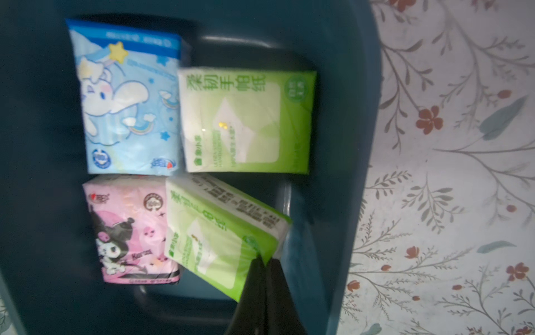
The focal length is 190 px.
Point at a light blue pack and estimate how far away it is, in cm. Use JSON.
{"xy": [127, 60], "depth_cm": 9.2}
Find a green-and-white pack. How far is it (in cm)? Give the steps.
Location: (246, 110)
Endpoints: (181, 119), (311, 121)
Apparent size = sqrt((311 - 181)^2 + (121 - 119)^2) = 130 px
Real size: about 6.7 cm
Distance = focal length * real size / apparent size = 190 * 6.7 / 130 = 9.8 cm
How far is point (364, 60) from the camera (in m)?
0.062
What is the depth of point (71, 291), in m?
0.114
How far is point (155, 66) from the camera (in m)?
0.093
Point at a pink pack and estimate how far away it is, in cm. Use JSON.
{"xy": [127, 200], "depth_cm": 11.4}
